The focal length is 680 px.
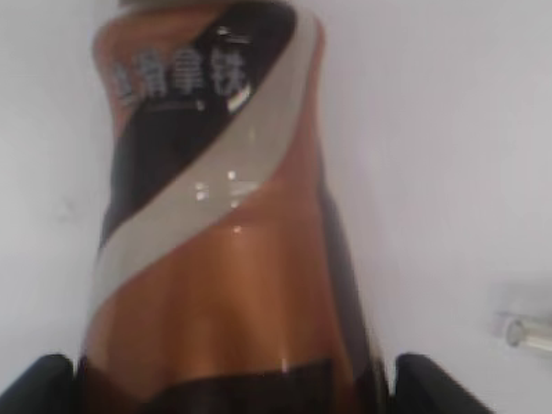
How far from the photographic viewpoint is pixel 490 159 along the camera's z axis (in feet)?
0.476

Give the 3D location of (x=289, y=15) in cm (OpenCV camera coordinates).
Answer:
(0.2, -2.8, 10.2)

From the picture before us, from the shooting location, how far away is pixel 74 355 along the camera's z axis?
15.5cm

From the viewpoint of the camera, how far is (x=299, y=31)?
10.3 cm

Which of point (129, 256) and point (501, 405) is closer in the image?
point (129, 256)

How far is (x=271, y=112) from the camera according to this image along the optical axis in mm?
101

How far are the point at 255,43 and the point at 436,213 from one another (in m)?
0.066

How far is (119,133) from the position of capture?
107 mm

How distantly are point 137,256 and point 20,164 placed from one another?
58mm

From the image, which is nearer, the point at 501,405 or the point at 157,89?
the point at 157,89

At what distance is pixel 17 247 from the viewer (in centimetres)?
15.0

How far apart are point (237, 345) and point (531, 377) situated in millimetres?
85

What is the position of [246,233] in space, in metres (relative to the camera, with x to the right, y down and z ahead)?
(-0.004, 0.004, 0.100)

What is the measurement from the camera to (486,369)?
0.155 m

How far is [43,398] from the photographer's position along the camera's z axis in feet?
0.321

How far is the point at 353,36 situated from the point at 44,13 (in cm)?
6.3

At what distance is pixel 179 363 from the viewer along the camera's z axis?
99 mm

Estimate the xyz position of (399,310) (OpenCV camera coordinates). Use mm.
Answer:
(27, 23, 152)

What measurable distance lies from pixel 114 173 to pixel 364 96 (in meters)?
0.058

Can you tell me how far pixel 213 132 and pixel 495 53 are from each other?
0.069 meters

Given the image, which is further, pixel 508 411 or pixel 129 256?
pixel 508 411
